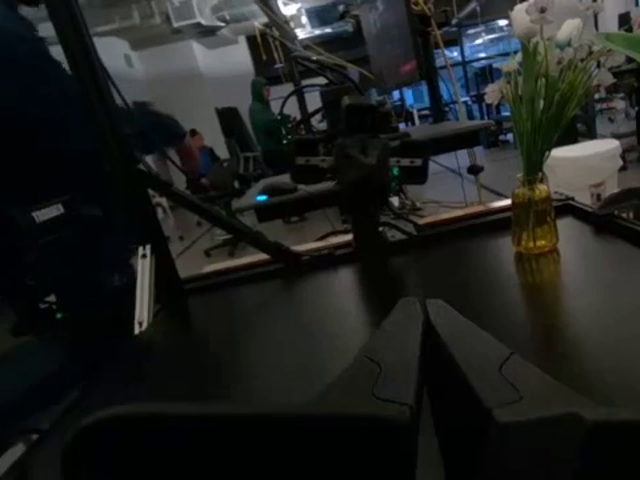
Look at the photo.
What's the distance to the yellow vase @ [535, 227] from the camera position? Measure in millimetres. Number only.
625
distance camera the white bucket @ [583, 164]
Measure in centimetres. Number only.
262.5
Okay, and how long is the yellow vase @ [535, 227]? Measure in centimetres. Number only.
10.8
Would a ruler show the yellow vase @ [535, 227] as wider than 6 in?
No.
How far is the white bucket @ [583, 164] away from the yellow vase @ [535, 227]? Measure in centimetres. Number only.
228.1
